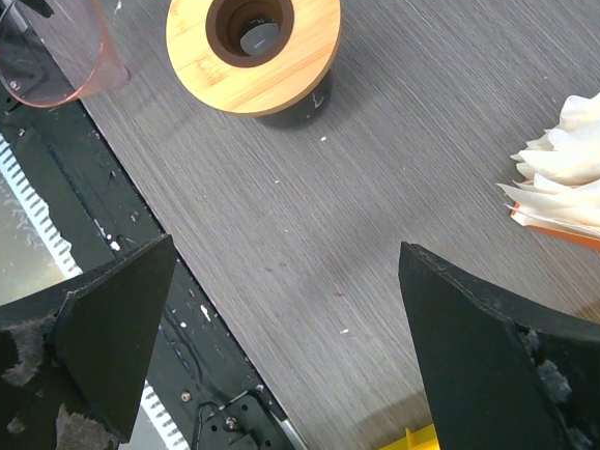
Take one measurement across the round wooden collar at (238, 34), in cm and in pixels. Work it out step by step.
Real span ≈ 11.8 cm
Edges: (167, 34), (339, 34)
Apparent span = 339 - 167 = 172 px
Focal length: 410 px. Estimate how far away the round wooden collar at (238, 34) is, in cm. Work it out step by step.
Distance = focal length × real span / apparent span = 410 × 11.8 / 172 = 28.1 cm
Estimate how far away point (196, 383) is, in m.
0.41
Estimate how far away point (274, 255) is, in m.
0.40
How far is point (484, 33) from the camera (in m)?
0.37
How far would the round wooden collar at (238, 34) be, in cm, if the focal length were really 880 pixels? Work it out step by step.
Distance = focal length × real span / apparent span = 880 × 11.8 / 172 = 60.4 cm
